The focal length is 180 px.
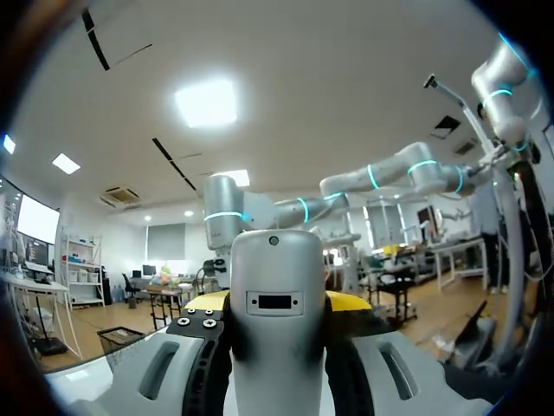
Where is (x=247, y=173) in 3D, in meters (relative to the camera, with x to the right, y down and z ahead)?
(-0.633, -0.748, 3.293)

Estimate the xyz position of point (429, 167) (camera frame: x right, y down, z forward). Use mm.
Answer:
(502, -158, 456)

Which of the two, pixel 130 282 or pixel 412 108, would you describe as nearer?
pixel 412 108

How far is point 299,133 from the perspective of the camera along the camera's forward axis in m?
2.41

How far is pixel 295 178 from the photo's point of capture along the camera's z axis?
12.242ft

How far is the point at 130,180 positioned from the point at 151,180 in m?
0.49

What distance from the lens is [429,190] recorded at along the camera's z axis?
479 millimetres

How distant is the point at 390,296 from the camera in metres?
2.51

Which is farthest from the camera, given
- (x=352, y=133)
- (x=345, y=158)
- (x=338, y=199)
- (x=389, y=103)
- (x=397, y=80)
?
(x=345, y=158)

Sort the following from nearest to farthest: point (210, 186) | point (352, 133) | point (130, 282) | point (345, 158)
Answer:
1. point (210, 186)
2. point (352, 133)
3. point (345, 158)
4. point (130, 282)

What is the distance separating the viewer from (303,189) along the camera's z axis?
4.23 m

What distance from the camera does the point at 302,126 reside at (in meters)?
2.26

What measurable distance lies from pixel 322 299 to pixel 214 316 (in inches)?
2.06

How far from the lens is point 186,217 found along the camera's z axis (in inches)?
184.44

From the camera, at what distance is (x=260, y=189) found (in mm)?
3985

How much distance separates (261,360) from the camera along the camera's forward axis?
67 millimetres

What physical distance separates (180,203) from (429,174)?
459.0cm

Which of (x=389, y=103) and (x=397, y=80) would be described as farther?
(x=389, y=103)

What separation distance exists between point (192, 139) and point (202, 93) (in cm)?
88.0

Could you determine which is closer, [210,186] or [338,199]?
[210,186]

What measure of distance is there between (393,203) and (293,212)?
4885 mm

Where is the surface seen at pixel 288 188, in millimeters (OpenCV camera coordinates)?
(162, -580, 4103)

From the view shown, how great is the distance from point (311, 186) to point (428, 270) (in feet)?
11.72
